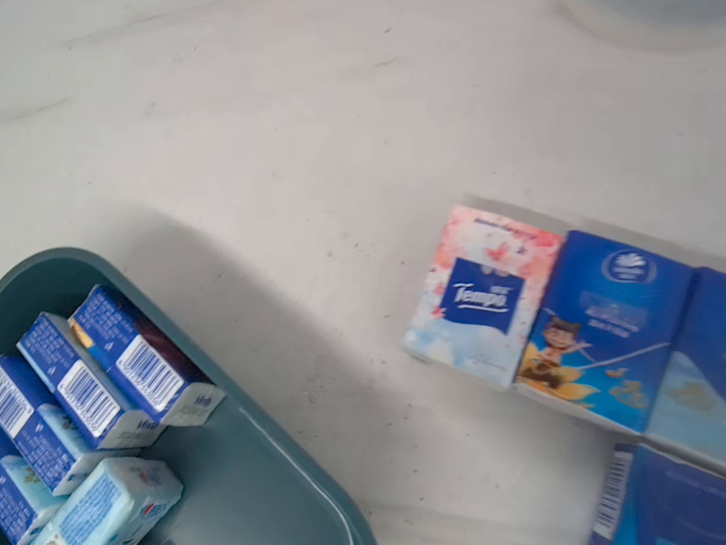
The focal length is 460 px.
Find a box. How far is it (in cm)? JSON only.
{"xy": [617, 291], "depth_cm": 20.3}
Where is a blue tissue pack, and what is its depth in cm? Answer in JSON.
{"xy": [685, 530], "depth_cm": 18.0}
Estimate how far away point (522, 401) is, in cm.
22.9
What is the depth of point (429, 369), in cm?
24.2
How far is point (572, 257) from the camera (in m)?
0.210
